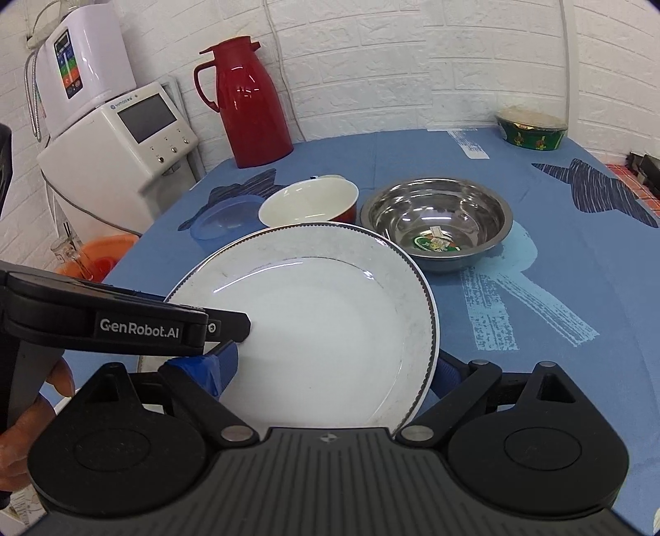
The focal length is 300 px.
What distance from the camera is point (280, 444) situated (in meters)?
0.053

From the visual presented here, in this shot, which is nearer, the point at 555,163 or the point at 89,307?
the point at 89,307

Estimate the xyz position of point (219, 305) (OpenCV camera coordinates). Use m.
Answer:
(-0.070, 0.023, 0.183)

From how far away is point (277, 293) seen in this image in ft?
0.596

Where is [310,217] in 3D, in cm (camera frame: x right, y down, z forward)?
(-2.4, -6.1, 36.4)

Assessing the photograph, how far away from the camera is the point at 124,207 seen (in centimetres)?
62.2

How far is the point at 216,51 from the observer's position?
1.614ft

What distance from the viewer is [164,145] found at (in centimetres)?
60.1

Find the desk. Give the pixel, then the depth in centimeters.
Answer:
(557,289), 22.5 centimeters

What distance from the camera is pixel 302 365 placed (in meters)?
0.147

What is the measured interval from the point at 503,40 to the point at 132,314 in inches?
30.05

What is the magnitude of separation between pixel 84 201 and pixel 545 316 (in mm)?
974

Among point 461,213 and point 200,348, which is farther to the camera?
point 461,213

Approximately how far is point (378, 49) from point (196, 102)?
47.0 cm

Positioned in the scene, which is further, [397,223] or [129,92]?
[129,92]

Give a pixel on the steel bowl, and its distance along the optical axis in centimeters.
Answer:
(437, 219), 31.1 centimeters

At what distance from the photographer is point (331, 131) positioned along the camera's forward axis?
0.679m

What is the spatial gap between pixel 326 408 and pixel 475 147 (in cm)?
54.8

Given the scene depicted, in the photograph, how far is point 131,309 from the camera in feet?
0.287
